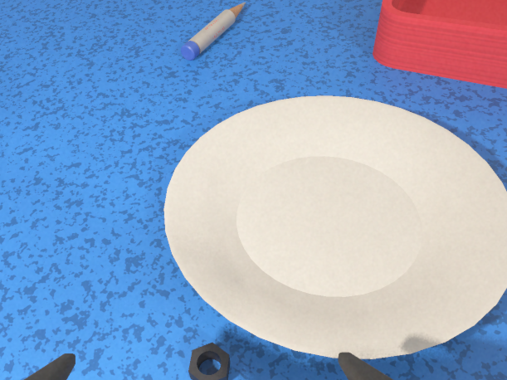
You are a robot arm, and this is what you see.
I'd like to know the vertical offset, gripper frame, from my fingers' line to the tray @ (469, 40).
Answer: 133 mm up
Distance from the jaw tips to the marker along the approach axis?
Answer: approximately 245 mm
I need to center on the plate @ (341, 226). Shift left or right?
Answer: right
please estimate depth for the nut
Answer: approximately 203 mm
